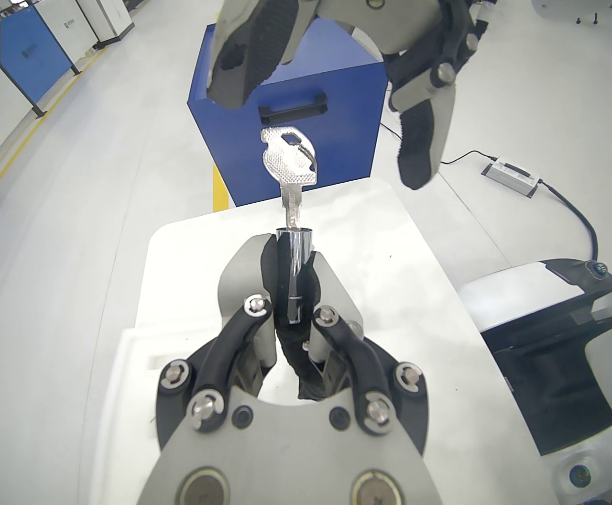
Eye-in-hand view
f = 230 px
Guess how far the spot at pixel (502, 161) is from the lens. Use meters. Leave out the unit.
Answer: 1.285
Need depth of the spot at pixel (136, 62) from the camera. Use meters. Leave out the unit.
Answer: 3.108
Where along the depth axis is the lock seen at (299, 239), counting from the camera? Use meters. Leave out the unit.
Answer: 0.117
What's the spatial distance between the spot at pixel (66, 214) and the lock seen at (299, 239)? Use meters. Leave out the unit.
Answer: 2.266
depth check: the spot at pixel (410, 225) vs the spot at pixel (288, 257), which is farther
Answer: spot at pixel (410, 225)
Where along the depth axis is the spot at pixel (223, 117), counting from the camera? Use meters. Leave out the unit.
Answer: 0.465
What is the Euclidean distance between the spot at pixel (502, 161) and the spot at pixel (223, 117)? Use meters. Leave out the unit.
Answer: 1.641
